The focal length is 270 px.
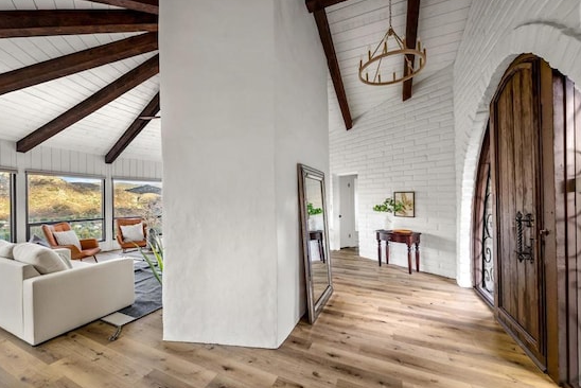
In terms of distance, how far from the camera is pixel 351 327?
2705mm

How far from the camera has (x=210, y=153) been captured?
2380 millimetres

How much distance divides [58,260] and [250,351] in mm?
2151

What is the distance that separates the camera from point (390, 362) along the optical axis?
2159 millimetres

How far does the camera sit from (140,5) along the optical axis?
2626mm

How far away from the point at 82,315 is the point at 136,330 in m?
0.58

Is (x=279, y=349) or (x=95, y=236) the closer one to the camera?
(x=279, y=349)

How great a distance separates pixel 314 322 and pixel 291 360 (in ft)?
2.19

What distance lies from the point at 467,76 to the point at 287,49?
2.48m

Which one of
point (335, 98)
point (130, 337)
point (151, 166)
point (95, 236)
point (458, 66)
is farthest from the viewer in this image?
point (151, 166)

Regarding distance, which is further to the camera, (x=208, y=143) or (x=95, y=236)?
(x=95, y=236)

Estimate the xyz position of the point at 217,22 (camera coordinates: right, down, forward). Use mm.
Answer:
(-662, -1545, 2394)

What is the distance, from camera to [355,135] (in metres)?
5.82

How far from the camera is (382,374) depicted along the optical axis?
201cm

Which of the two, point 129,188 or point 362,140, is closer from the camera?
point 362,140

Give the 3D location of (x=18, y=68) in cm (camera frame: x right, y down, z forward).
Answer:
(-365, -169, 342)

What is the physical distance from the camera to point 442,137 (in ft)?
14.4

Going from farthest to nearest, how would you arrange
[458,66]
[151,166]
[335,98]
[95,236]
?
[151,166] > [95,236] > [335,98] > [458,66]

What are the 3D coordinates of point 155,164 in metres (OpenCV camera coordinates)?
(-4.01, -0.86, 7.74)

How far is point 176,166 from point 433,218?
402 cm

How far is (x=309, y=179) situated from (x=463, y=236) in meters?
2.44

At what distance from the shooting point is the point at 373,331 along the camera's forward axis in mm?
2630

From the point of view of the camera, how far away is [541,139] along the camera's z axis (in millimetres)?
2120
